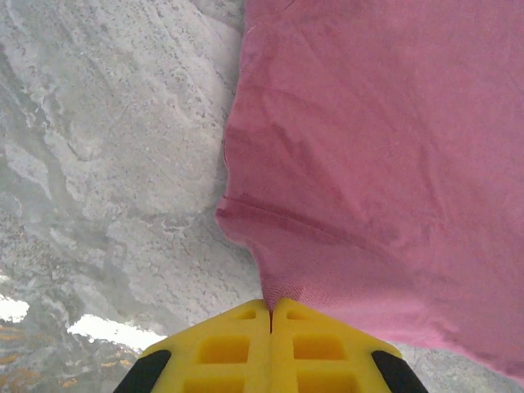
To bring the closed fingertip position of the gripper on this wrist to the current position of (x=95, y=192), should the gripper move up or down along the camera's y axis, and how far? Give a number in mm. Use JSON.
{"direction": "up", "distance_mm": 38}

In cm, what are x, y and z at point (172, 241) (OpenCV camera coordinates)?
(-5.7, 2.7, 19.5)

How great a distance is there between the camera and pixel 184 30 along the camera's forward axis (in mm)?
194

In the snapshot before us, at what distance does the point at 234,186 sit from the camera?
204 mm

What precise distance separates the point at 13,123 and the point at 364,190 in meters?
0.221

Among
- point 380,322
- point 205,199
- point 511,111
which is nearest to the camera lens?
point 205,199

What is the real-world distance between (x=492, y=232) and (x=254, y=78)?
253mm

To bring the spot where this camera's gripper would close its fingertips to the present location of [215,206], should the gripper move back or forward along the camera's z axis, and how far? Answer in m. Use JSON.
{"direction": "forward", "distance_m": 0.112}

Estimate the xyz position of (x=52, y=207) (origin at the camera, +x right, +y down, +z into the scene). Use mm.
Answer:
(-114, 6, 169)

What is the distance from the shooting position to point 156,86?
0.619 ft

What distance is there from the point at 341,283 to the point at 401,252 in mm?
69

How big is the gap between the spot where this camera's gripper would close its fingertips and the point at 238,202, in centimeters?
11.8

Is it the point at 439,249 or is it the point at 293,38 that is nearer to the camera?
the point at 293,38

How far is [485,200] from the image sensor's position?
28.6cm

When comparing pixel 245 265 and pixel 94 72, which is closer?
pixel 94 72

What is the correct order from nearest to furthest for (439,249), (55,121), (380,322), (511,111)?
(55,121) < (380,322) < (439,249) < (511,111)

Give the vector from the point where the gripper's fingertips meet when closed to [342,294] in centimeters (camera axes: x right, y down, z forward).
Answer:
(4.9, 2.9, 11.7)

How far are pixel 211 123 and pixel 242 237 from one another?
7.5cm

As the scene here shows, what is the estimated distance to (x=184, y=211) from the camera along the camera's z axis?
0.198m

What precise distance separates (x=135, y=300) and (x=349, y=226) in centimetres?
15.2

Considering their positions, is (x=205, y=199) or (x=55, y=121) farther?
(x=205, y=199)

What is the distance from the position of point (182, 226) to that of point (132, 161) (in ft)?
0.157

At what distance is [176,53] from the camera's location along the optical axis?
19.3 centimetres

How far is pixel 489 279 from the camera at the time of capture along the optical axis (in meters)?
0.287

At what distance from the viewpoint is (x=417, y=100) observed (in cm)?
25.9

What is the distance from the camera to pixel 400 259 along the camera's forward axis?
25.0 centimetres

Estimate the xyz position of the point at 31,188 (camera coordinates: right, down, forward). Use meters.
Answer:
(-0.122, -0.004, 0.165)
